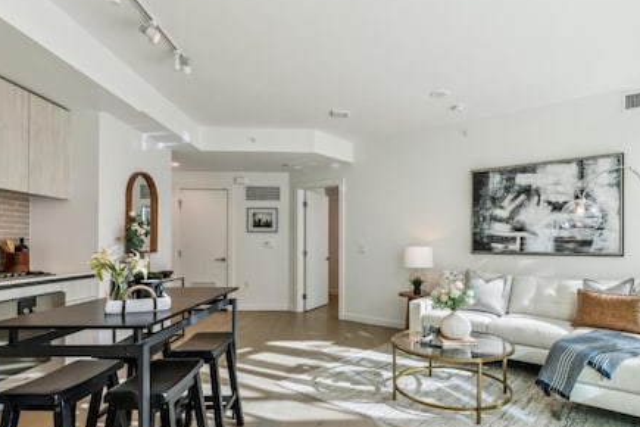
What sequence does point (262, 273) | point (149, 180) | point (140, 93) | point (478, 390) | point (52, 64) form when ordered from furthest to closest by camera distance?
point (262, 273), point (149, 180), point (140, 93), point (52, 64), point (478, 390)

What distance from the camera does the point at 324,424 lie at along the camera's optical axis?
8.65 feet

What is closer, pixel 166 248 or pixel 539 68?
pixel 539 68

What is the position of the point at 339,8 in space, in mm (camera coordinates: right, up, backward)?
(137, 1277, -2739)

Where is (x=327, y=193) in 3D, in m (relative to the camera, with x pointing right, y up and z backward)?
(0.19, 0.37, -8.49)

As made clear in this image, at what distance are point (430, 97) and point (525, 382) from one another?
2.83m

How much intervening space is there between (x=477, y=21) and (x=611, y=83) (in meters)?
1.88

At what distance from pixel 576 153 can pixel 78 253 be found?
16.1 ft

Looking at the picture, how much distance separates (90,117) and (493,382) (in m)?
4.31

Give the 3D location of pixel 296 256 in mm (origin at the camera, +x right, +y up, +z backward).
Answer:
(-353, -734, -6906)

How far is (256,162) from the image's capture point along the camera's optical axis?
635cm

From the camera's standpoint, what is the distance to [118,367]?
6.76 ft

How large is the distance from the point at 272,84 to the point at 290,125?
1373 mm

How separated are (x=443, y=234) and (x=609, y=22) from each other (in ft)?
9.49

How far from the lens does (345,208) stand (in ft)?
20.6

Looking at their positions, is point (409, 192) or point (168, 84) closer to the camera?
point (168, 84)

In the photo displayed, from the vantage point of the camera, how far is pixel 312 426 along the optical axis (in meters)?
2.62

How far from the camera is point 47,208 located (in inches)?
164

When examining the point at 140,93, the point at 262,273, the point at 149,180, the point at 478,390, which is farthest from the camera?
the point at 262,273

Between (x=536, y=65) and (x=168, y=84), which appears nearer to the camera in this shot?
(x=536, y=65)

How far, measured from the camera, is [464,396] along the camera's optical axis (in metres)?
2.96

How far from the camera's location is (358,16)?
9.27ft

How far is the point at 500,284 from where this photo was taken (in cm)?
415
